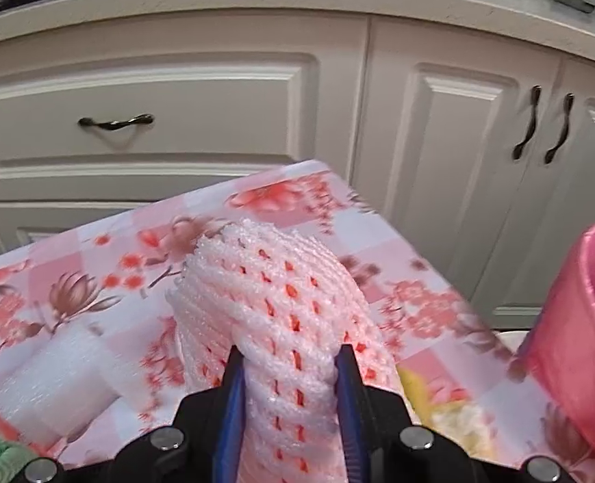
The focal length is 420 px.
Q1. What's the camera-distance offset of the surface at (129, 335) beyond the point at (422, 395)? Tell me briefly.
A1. It's 0.089m deeper.

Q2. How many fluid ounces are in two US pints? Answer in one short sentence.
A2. Two US pints contain 32 US fluid ounces.

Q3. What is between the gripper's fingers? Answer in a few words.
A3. Pale pink foam netting

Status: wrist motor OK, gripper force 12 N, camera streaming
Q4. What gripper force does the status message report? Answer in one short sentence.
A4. The reported gripper force is 12 N.

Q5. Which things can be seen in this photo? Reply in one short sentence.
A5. There are pale cabinets with dark handles, a floral-covered table, foam netting, a whitish roll-like item, something yellow, something green and a pink container.

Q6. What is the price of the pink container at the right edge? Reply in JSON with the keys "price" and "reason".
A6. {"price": null, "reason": "The photo doesn't show what the container costs."}

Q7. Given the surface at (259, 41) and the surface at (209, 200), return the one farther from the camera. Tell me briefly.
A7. The surface at (259, 41) sits farther back.

